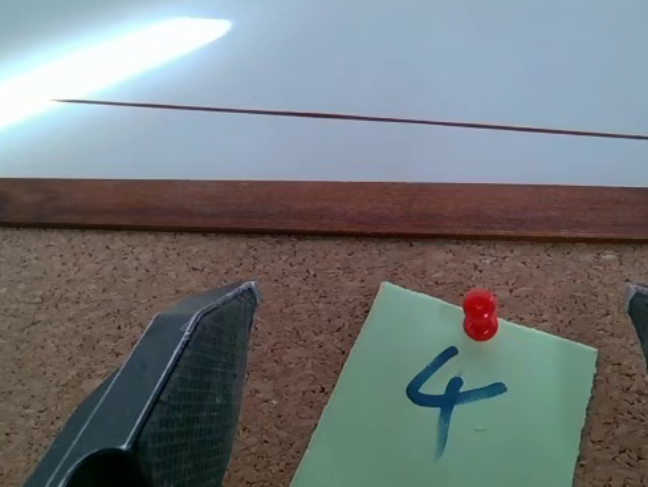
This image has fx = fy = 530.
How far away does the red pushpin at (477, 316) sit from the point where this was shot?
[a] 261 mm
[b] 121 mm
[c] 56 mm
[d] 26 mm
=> b
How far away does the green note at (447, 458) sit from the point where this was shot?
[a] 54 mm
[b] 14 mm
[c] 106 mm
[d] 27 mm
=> c
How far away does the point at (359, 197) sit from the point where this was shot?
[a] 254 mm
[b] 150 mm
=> b
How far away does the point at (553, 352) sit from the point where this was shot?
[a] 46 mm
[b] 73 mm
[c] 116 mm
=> c
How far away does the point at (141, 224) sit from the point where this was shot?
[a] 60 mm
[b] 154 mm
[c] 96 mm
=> b
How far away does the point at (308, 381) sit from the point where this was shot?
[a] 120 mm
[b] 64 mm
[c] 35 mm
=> a
